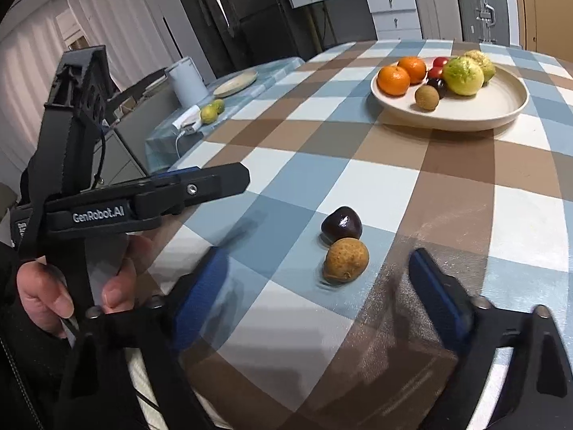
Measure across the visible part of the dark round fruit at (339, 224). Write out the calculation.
True span ≈ 2.7 cm
Edge pixels: (320, 229), (360, 220)
Span in pixels = √((360 − 320)² + (229 − 220)²) = 41 px
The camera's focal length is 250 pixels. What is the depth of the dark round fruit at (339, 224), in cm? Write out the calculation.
Depth = focal length × true span ÷ span in pixels = 250 × 2.7 ÷ 41 = 16.5 cm
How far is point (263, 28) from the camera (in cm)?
187.4
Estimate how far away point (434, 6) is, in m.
1.19
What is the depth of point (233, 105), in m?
0.75
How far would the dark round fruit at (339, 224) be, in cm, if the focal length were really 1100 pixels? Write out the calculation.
Depth = focal length × true span ÷ span in pixels = 1100 × 2.7 ÷ 41 = 72.4 cm
